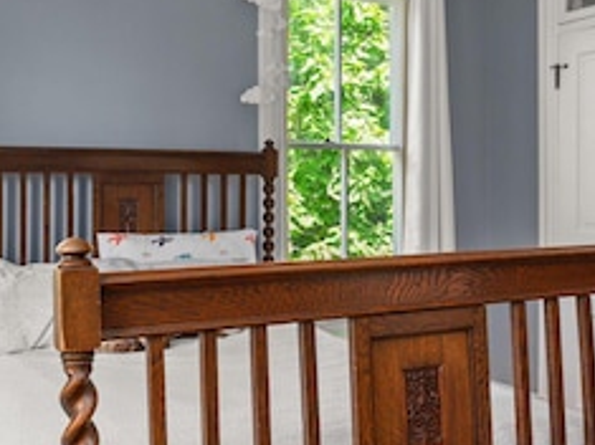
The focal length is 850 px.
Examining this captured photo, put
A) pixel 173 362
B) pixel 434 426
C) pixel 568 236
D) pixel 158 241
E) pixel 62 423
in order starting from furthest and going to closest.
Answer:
1. pixel 568 236
2. pixel 158 241
3. pixel 173 362
4. pixel 62 423
5. pixel 434 426

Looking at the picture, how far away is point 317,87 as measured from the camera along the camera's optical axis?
13.9 feet

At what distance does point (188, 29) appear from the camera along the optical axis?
12.4 feet

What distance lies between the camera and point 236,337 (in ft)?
10.6

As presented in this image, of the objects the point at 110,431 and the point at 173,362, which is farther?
the point at 173,362

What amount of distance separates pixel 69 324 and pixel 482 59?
3.90 m

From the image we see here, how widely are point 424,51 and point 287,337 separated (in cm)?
188

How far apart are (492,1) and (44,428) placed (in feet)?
11.9

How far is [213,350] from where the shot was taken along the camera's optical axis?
145 cm

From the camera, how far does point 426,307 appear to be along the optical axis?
1639 millimetres

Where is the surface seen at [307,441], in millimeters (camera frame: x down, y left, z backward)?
(386, -15, -1513)

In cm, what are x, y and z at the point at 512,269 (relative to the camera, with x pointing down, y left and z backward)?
(9, -44, -177)

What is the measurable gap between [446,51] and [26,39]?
2216 millimetres

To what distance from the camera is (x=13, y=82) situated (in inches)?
133

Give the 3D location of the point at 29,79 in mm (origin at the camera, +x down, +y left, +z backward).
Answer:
(-593, 1112, -3415)

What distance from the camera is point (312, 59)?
421 centimetres

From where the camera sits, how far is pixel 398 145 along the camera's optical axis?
4.43 metres

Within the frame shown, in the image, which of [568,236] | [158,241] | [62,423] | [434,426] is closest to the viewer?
[434,426]

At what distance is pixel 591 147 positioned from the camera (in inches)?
165

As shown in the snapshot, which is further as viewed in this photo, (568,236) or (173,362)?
(568,236)

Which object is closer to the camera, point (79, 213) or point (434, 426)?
point (434, 426)

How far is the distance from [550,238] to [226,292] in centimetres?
329

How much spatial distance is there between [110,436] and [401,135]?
2.87 meters
